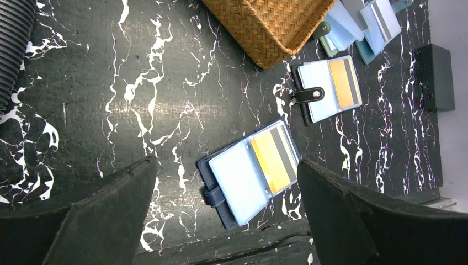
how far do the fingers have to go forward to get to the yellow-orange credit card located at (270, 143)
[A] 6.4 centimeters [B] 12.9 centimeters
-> B
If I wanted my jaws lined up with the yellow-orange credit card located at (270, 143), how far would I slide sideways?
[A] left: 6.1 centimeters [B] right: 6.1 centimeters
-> B
